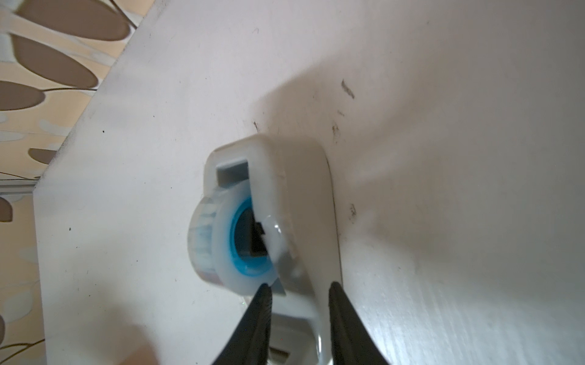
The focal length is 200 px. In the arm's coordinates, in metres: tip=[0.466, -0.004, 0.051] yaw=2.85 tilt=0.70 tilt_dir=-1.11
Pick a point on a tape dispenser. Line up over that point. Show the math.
Tape dispenser: at (278, 189)
Going straight down, the gripper lands at: (302, 290)
Gap right in the image ≈ -0.004 m
Gap up in the image ≈ 0.046 m
Image right, in the arm's axes = (cos(yaw), sin(yaw)) = (cos(2.85), sin(2.85)) = (-0.958, 0.287)
Image up, in the arm's axes = (-sin(yaw), cos(yaw)) = (-0.287, -0.958)
Move = gap right * image right + gap up * image up = -0.004 * (-0.958, 0.287) + 0.046 * (-0.287, -0.958) = (-0.009, -0.045) m
Target = tip + move = (0.466, -0.004) + (-0.009, -0.045) = (0.457, -0.049) m
Distance to move = sqrt((-0.009)^2 + (-0.045)^2) = 0.046 m
Lined up to begin with (within 0.02 m)? 0.046 >= 0.02, so no
